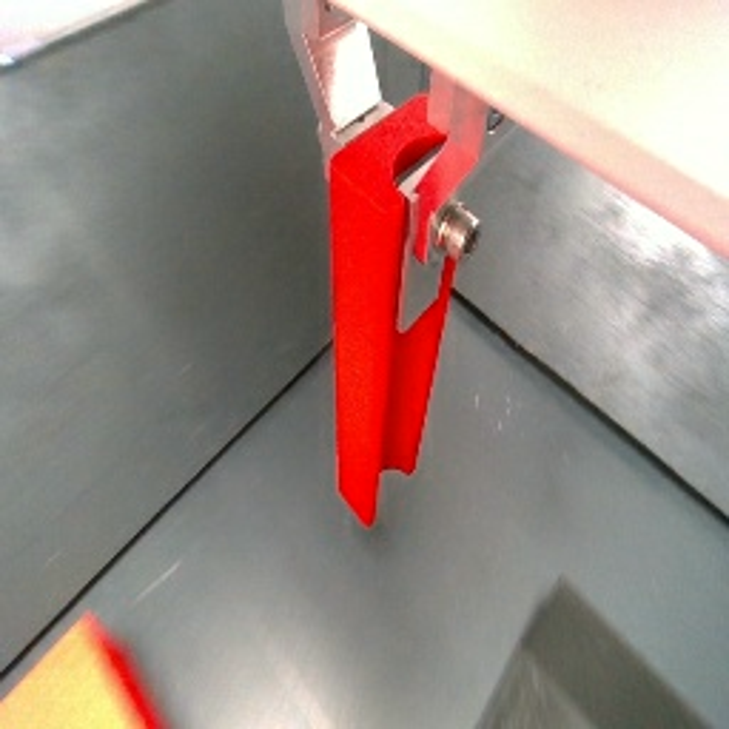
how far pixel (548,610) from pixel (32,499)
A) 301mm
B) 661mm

A

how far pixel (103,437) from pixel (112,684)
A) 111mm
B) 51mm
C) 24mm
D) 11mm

A

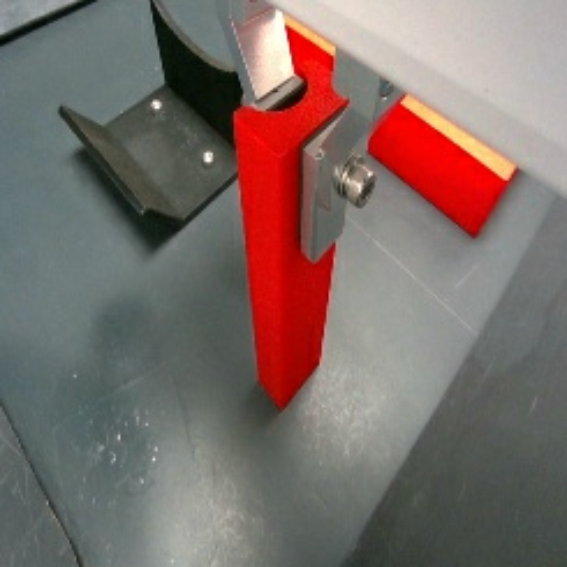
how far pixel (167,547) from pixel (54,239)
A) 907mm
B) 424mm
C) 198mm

C

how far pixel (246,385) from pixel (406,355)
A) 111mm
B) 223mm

A

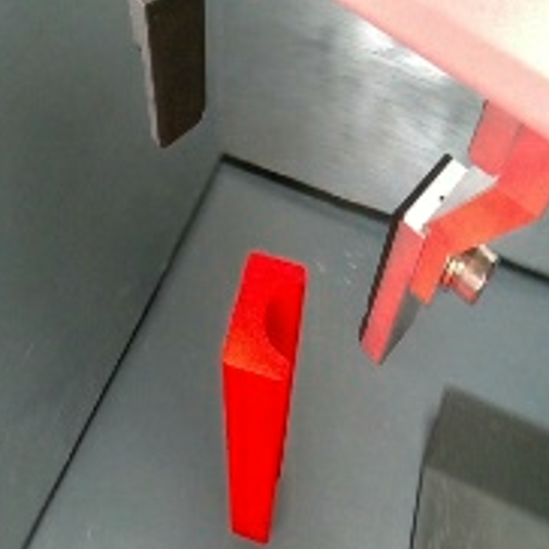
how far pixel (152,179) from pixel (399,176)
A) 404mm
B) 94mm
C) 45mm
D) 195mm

D

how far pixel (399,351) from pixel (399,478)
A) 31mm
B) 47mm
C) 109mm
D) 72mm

D

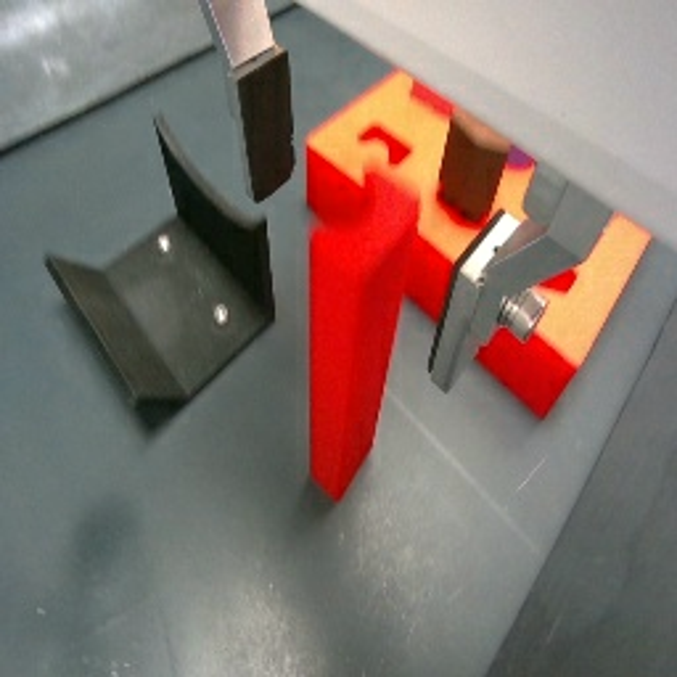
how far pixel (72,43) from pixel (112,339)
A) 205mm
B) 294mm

B

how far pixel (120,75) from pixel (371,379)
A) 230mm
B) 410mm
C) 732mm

B

